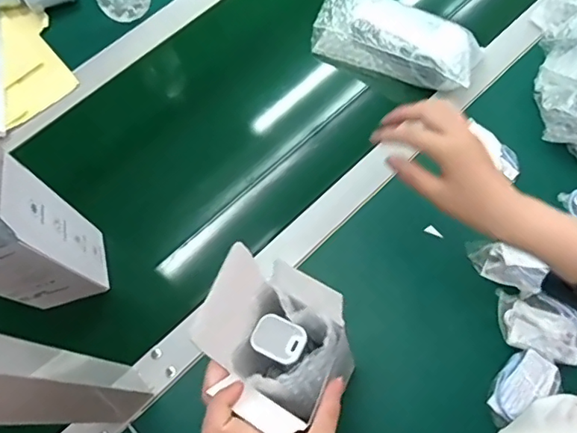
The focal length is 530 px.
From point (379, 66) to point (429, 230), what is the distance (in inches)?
8.85

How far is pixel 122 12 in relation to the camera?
72.2cm

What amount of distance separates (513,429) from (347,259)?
245 millimetres

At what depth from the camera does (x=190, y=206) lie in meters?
1.05

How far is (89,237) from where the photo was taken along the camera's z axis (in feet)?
1.90

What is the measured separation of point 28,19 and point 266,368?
59.3 cm

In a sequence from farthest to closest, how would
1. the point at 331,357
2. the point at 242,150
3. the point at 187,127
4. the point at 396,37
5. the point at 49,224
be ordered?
the point at 242,150
the point at 187,127
the point at 396,37
the point at 49,224
the point at 331,357

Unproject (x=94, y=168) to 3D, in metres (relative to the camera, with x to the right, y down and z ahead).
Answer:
(-0.287, -0.072, 0.822)

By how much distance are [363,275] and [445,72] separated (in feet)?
0.83

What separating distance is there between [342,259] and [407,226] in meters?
0.08

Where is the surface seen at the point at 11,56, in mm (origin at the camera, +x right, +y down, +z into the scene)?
(-350, -205, 710)

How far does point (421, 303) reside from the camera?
576 mm

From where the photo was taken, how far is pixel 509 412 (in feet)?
1.63

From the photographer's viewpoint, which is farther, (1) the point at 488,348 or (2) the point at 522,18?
(2) the point at 522,18

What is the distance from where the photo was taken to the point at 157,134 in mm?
944

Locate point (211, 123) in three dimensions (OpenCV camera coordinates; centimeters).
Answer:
(-15.0, -18.6, 107.3)

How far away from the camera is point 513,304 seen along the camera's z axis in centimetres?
53.4

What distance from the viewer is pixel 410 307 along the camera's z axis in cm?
57.8

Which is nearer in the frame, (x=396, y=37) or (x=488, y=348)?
(x=488, y=348)

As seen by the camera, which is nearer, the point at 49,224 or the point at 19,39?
the point at 49,224

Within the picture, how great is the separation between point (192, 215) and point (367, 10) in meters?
0.56

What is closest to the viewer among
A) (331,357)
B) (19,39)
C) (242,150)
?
(331,357)

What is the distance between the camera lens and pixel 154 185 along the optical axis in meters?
0.96
